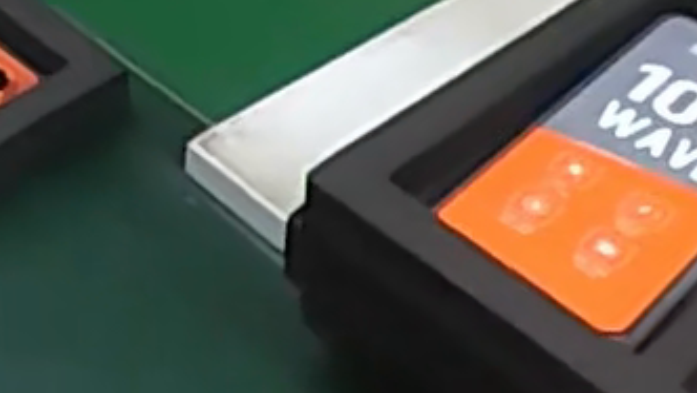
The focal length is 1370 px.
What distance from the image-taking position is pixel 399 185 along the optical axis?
46.4 cm

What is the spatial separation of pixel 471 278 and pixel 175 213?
0.202 meters

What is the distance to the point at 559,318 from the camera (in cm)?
42.7

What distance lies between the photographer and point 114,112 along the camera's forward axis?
1.981 ft

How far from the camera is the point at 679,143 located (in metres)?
0.510

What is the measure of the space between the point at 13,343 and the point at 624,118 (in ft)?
0.837

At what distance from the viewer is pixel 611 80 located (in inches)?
20.92

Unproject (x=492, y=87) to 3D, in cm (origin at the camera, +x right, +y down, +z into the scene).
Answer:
(5.2, -4.0, 50.8)

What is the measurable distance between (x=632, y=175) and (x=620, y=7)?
0.296 feet

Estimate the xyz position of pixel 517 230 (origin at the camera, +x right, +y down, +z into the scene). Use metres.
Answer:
(0.056, 0.011, 0.467)

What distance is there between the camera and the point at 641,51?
21.48 inches

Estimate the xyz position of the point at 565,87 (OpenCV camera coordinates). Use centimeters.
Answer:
(8.1, -4.1, 52.4)

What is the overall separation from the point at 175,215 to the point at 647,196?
211 mm

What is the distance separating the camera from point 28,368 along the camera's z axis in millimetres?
539

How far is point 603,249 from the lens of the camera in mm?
466

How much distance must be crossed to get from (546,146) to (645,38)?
0.082 metres

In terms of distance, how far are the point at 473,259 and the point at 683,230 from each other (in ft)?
0.265

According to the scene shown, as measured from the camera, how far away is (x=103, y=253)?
57.7 centimetres
